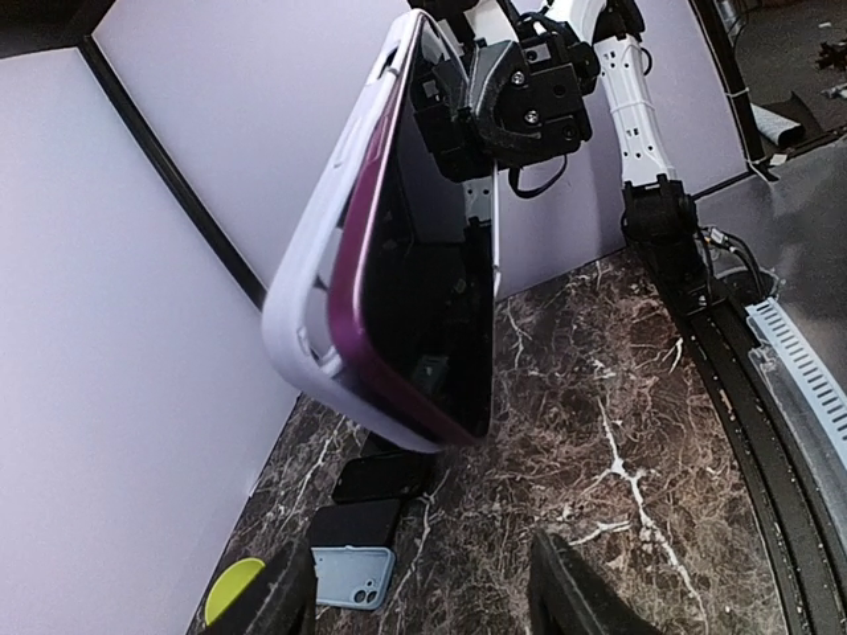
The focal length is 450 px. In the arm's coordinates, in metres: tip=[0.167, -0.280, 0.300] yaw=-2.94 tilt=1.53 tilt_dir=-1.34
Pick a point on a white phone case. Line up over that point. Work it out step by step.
White phone case: at (330, 225)
Spot straight below the gripper: below the picture
Error right in the picture: about 0.019 m
Error up in the picture: about 0.026 m
Picture right, in the arm's axes = (cos(yaw), sin(yaw)) = (cos(-2.94), sin(-2.94)) = (-0.980, -0.200)
Picture up, in the arm's axes = (-sin(yaw), cos(yaw)) = (0.200, -0.980)
Move = error right * picture right + error up * picture up = 0.019 * (-0.980, -0.200) + 0.026 * (0.200, -0.980) = (-0.013, -0.029) m
Goal = tip + move = (0.167, -0.280) + (-0.013, -0.029) = (0.154, -0.309) m
Distance to move = sqrt((-0.013)^2 + (-0.029)^2) = 0.032 m
Lined up before the move (within 0.02 m)? 0.032 >= 0.02, so no
